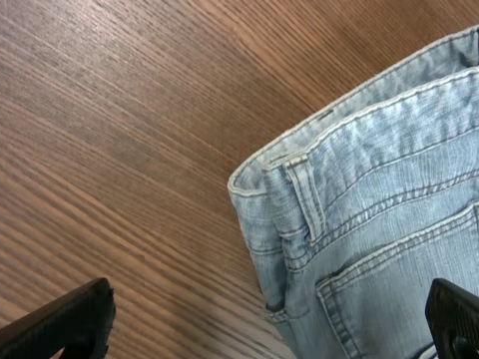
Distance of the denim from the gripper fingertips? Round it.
~13 centimeters
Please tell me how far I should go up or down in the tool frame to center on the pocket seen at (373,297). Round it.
down by 9 centimeters
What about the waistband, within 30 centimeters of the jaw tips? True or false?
true
